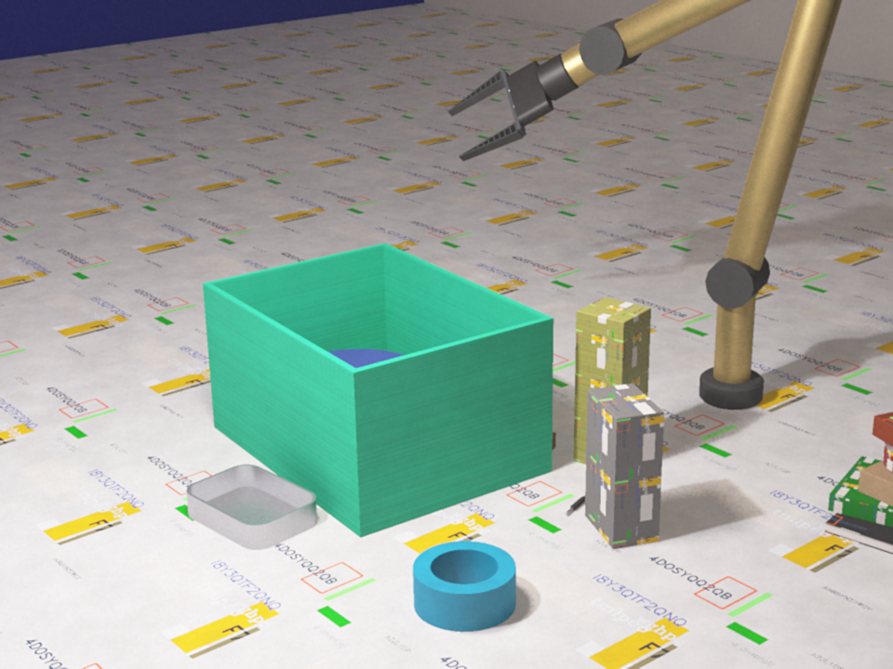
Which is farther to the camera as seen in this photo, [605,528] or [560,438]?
[560,438]

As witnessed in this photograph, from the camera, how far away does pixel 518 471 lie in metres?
1.888

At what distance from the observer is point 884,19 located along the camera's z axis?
424.5 centimetres

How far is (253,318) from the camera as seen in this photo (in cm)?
188.1

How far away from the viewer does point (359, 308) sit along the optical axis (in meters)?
2.148

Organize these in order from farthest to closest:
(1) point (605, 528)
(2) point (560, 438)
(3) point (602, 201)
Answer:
(3) point (602, 201), (2) point (560, 438), (1) point (605, 528)

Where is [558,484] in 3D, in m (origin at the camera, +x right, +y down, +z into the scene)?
(0.147, 0.197, 1.890)

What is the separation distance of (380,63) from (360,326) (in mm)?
2651

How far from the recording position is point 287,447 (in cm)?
188.1

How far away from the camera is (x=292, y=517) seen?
176.1 centimetres

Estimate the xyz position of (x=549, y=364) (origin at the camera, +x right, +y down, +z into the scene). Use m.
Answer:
(0.133, 0.039, 1.864)

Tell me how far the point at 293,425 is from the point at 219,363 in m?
0.210

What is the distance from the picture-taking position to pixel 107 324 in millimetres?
2470

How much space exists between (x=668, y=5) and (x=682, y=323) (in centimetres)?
61.2

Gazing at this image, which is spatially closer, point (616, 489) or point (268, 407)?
point (616, 489)

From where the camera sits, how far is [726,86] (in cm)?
423.9

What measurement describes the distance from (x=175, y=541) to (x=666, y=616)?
0.604 meters
